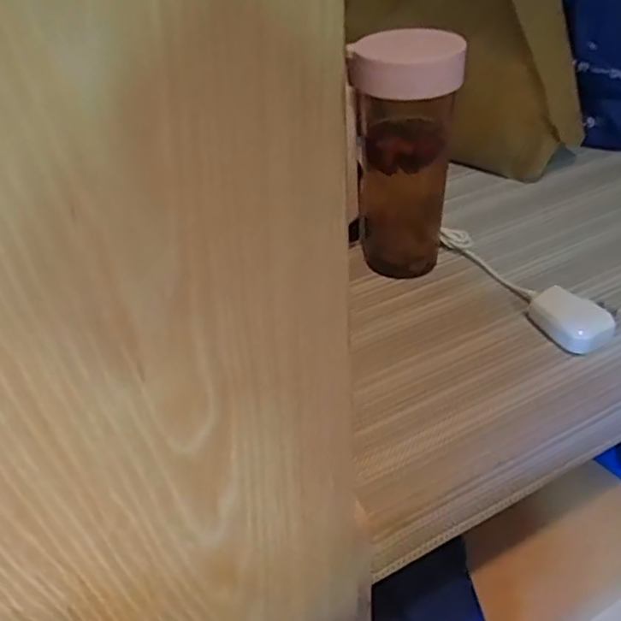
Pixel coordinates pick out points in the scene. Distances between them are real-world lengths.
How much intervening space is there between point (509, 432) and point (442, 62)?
10.10 inches

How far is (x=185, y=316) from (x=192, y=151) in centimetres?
5.3

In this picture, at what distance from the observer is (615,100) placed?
63.9 cm

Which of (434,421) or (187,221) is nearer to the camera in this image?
(187,221)

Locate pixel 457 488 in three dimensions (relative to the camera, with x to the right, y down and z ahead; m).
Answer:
(0.092, 0.112, 0.382)

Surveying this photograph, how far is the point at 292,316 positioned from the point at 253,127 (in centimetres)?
6.7

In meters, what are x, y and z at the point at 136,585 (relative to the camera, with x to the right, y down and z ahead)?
(-0.072, 0.114, 0.252)

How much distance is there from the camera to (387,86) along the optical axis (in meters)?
0.43

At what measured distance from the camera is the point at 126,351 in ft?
0.62

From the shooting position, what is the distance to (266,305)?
0.673ft

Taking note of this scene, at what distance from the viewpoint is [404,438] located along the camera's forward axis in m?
0.41

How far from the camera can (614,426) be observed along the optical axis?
1.424 feet

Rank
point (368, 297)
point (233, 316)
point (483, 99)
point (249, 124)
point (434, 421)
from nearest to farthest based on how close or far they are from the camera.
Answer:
point (249, 124), point (233, 316), point (434, 421), point (368, 297), point (483, 99)

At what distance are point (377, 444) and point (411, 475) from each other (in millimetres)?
31

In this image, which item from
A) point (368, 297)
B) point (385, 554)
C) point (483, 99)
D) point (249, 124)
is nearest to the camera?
point (249, 124)

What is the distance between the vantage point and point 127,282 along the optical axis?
17.7 cm

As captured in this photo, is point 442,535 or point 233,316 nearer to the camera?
point 233,316

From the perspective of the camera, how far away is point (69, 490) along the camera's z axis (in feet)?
0.68

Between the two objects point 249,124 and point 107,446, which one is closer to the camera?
point 249,124

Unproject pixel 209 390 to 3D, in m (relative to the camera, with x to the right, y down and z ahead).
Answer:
(-0.036, 0.028, 0.214)

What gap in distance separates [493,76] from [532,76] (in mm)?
38

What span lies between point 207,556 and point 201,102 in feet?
0.64

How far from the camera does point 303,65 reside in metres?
0.17
